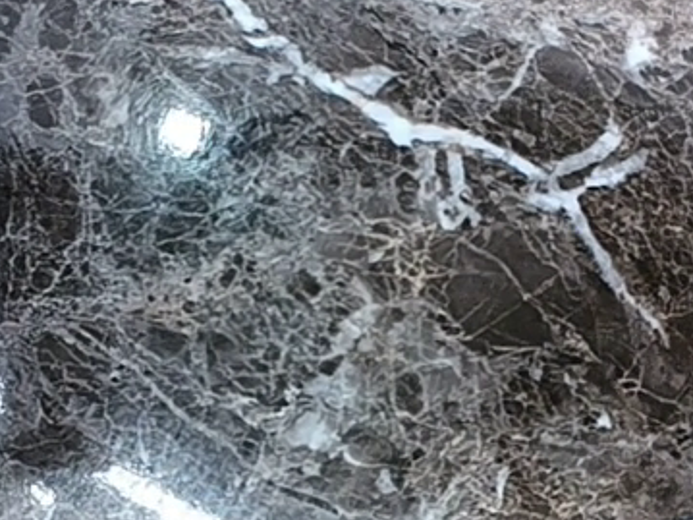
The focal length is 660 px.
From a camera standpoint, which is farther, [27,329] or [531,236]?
[27,329]

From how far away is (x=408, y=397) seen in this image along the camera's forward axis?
169 millimetres

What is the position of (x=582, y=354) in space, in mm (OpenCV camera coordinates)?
(61, 23, 162)

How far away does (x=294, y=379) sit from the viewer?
6.87 inches

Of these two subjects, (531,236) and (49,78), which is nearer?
(531,236)

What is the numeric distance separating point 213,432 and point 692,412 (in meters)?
0.131

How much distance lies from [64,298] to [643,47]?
18.2cm

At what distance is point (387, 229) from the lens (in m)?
0.173

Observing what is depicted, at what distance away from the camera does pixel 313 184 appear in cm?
17.7

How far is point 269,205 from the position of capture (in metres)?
0.179

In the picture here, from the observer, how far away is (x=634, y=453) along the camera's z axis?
0.158 m

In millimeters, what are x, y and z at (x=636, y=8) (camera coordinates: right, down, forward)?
(80, -71, 165)

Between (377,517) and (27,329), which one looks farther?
(27,329)

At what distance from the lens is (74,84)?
19.3cm

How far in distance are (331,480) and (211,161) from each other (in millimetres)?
94

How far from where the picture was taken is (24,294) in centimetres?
19.1

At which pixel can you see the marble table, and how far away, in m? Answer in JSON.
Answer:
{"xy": [298, 258], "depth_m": 0.176}
